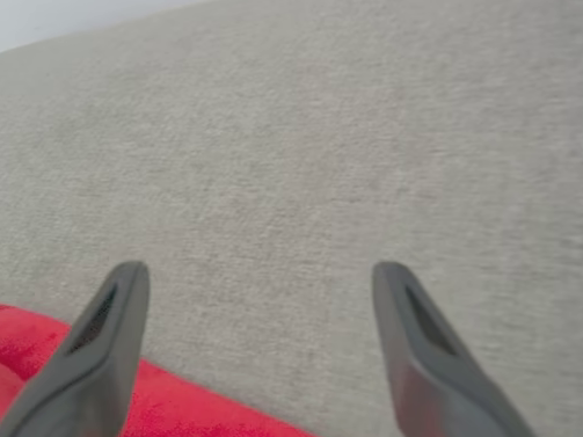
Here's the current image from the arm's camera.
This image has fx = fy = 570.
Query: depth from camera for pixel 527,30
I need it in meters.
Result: 0.269 meters
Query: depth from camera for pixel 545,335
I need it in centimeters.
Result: 17.5 centimeters
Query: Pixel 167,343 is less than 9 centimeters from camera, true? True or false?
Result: False
